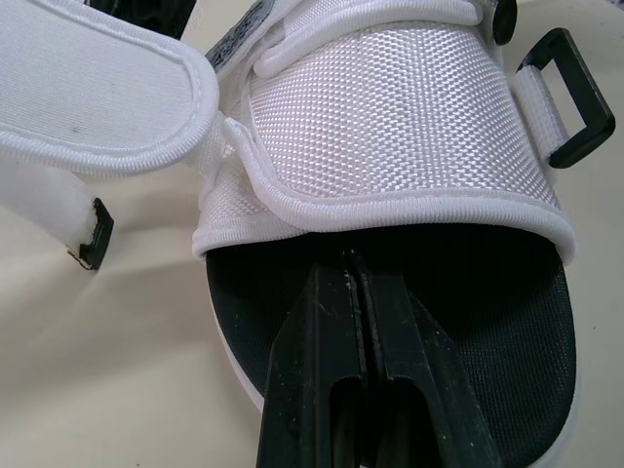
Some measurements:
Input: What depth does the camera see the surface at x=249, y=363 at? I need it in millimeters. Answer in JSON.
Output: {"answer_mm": 97}
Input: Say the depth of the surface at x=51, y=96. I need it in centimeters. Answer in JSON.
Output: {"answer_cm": 8.7}
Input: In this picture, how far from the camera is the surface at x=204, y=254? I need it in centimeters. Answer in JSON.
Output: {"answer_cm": 11.7}
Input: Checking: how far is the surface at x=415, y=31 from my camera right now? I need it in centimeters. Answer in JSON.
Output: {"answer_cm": 9.8}
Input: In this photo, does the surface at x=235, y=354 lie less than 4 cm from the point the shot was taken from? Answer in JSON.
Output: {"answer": false}
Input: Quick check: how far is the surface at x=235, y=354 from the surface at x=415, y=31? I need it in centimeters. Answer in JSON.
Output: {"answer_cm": 9.8}
